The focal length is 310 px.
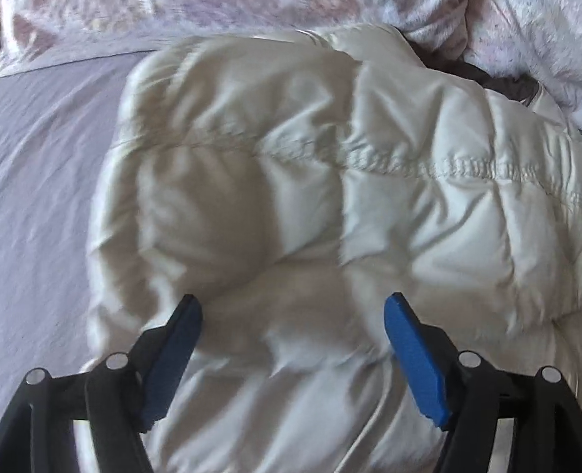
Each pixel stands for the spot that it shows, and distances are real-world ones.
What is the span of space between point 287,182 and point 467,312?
0.359ft

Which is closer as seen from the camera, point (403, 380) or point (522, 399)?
point (522, 399)

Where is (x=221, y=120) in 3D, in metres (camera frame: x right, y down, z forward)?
(-0.033, -0.055, 0.137)

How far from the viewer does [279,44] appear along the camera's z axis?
0.16 meters

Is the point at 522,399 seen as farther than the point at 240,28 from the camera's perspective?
No

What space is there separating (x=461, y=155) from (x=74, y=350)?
251 mm

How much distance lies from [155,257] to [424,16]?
30.4 cm

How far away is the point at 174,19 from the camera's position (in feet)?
0.74

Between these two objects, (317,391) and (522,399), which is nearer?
(522,399)

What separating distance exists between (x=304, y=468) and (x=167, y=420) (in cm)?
6.3

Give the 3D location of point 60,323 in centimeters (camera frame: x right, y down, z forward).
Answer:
(-14.4, 5.7, 14.8)

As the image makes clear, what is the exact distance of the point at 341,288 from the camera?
140 mm

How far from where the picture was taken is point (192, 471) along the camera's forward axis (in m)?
0.10

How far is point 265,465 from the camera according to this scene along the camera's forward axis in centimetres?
10.4

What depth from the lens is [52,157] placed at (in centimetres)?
18.4

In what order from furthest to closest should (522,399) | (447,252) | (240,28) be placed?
(240,28) > (447,252) > (522,399)

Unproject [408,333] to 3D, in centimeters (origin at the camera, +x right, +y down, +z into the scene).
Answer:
(3.9, 3.3, 9.3)

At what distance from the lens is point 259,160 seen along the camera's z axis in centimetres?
13.9

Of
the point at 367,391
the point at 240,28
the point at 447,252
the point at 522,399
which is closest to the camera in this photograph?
the point at 522,399

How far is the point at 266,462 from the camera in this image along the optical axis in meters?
0.10

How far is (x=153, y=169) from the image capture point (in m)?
0.13

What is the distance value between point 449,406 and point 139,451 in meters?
0.07

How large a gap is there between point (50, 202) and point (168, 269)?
13.7 centimetres
